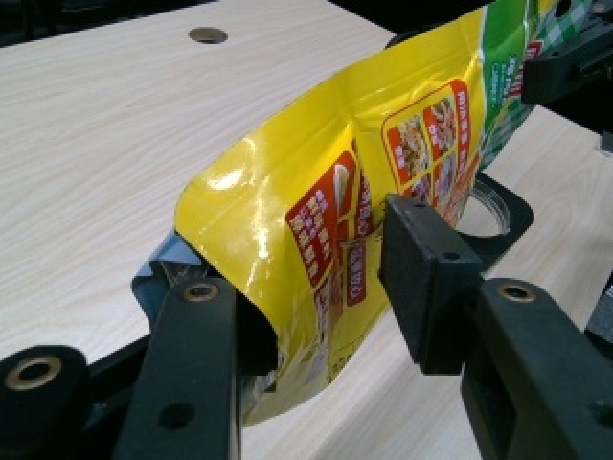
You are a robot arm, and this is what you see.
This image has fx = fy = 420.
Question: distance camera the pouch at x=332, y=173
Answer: 0.099 m from the camera.

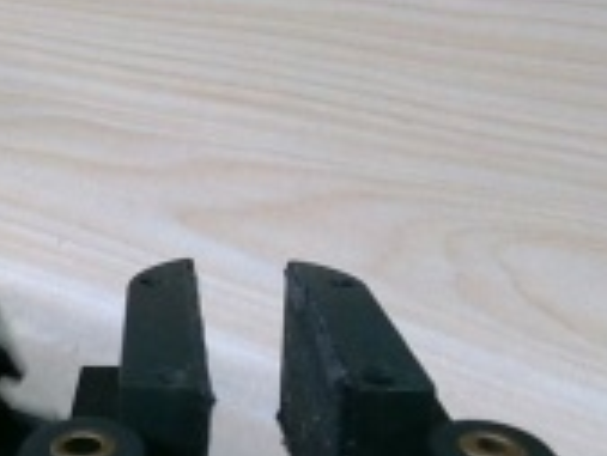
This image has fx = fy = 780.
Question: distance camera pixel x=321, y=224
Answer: 0.226 m from the camera.

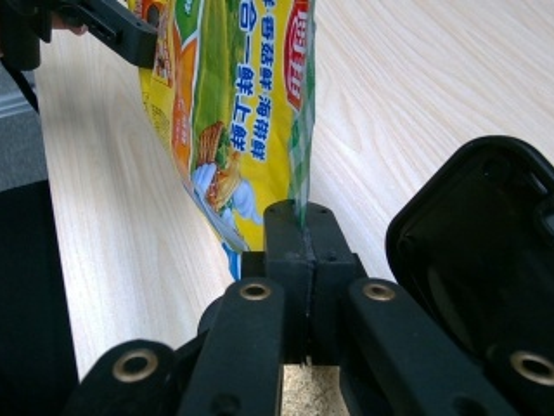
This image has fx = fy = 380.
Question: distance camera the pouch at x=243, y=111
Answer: 0.111 m from the camera.

